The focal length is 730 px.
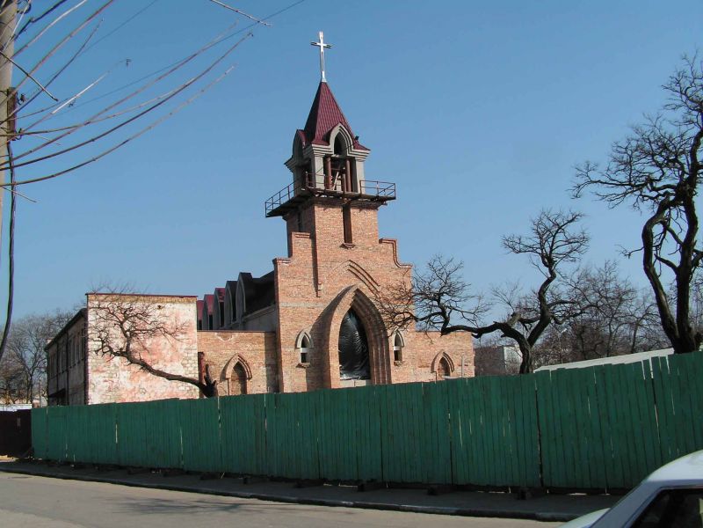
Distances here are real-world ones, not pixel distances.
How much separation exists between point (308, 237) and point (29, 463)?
18.0 metres

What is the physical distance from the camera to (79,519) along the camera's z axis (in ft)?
41.8

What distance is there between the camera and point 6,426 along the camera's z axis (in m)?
33.9

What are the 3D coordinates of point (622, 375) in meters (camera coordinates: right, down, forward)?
(4.35, 1.79, 11.75)

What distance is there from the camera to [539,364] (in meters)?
48.1

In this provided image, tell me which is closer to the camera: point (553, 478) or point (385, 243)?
point (553, 478)

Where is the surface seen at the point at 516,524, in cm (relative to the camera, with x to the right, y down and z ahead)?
(235, 372, 1045)

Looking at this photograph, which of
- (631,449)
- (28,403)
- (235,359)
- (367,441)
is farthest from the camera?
(28,403)

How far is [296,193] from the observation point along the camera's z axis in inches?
1666

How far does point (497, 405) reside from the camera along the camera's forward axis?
13.2m

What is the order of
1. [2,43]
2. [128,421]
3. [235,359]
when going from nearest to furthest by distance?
[2,43], [128,421], [235,359]

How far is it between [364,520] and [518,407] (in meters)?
3.46

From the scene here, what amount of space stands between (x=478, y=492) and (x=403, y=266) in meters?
29.5

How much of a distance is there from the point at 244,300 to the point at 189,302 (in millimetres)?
8021

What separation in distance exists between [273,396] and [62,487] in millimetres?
6754

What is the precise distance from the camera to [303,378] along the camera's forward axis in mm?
38625

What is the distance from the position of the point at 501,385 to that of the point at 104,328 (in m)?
25.6

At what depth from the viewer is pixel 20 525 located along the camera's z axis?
12.3 m

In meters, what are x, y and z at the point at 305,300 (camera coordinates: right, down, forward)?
(-2.50, 1.97, 39.56)

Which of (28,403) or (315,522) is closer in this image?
(315,522)

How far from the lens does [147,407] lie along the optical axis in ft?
73.0

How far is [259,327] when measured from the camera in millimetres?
41031

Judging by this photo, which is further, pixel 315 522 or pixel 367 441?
pixel 367 441
